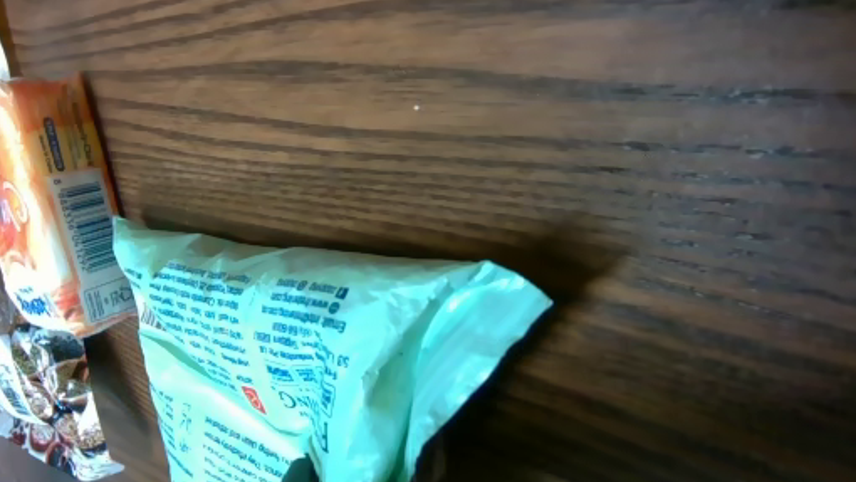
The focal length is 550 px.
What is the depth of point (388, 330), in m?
0.082
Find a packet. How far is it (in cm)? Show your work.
Position in the image: (24, 121)
Edge pixels: (12, 80), (84, 336)
Size in pixels = sqrt((84 - 12)^2 + (336 - 80)^2) = 266 px
Actual size: about 7.4 cm
Distance from the camera = focal length * actual size / size in pixels = 550 * 7.4 / 266 = 15.3 cm
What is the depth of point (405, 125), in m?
0.090
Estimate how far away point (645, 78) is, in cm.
6.5
